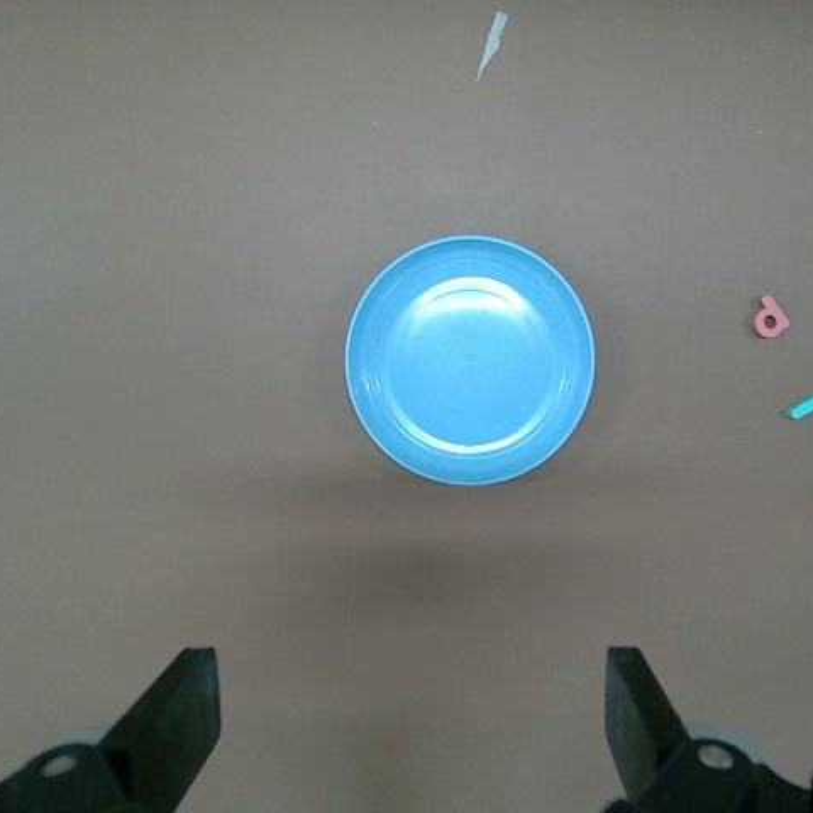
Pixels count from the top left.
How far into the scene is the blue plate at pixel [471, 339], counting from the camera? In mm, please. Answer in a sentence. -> From where the picture was taken, the blue plate at pixel [471, 339] is about 538 millimeters away.
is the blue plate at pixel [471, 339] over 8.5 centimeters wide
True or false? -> true
